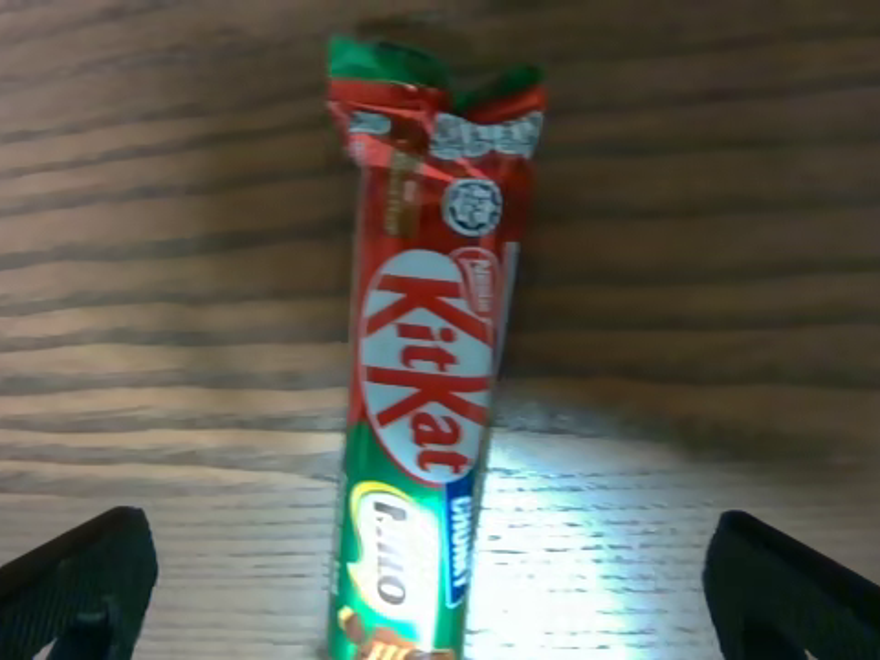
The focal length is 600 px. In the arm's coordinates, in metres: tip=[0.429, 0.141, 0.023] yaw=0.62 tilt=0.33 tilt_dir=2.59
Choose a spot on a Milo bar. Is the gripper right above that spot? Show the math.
Milo bar: pixel (442, 143)
Spot straight below the gripper: (428, 507)
Error right in the image ≈ 0.002 m
Error up in the image ≈ 0.063 m
Image right, in the arm's axes = (cos(yaw), sin(yaw)) = (cos(0.62), sin(0.62)) = (0.814, 0.581)
Image up, in the arm's axes = (-sin(yaw), cos(yaw)) = (-0.581, 0.814)
Move = error right * image right + error up * image up = 0.002 * (0.814, 0.581) + 0.063 * (-0.581, 0.814) = (-0.035, 0.052) m
New position = tip + move = (0.429, 0.141) + (-0.035, 0.052) = (0.394, 0.193) m
Distance to move = sqrt((-0.035)^2 + 0.052^2) = 0.063 m
Lined up (within 0.02 m)? 0.063 >= 0.02, so no
